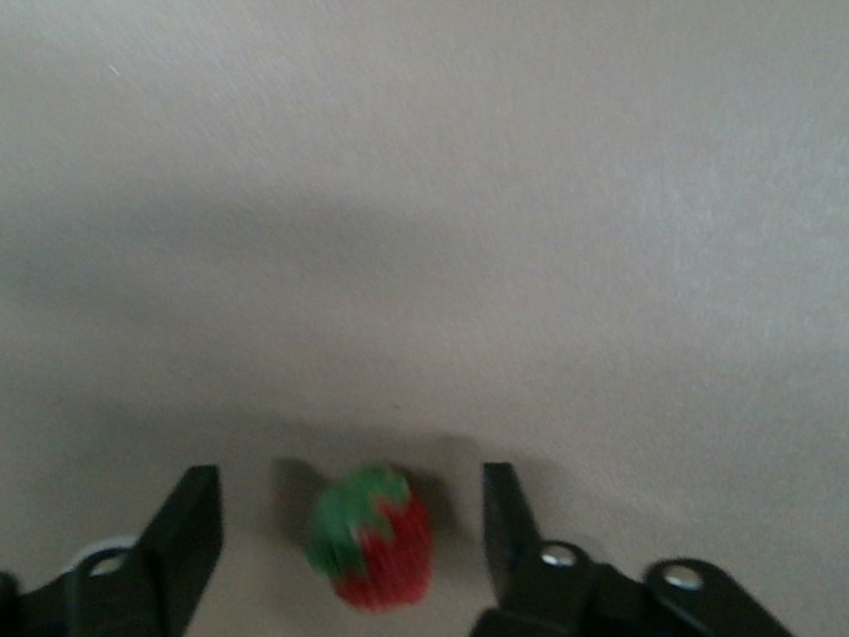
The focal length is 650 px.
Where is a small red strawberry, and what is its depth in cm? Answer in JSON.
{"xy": [368, 530], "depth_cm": 15.1}
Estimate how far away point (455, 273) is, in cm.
16.7
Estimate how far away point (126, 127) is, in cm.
17.8
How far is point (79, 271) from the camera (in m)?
0.181
